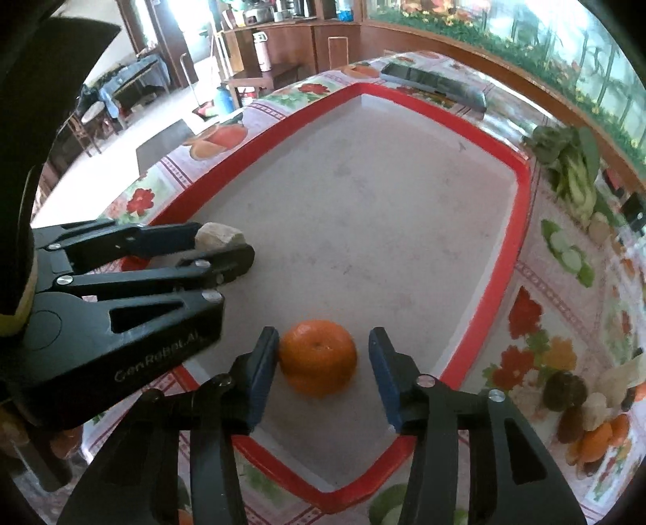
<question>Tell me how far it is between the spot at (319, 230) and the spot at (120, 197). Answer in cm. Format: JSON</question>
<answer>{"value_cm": 22.7}</answer>
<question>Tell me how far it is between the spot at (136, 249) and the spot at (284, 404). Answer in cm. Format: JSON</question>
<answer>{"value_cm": 12.3}</answer>
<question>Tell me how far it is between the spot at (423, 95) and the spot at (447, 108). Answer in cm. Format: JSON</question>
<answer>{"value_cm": 3.9}</answer>
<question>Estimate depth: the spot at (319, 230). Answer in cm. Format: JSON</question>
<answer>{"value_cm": 16.4}</answer>
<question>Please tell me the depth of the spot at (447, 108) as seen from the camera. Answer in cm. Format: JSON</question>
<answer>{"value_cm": 24.3}</answer>
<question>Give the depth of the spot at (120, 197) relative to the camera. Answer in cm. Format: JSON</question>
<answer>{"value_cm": 19.7}</answer>
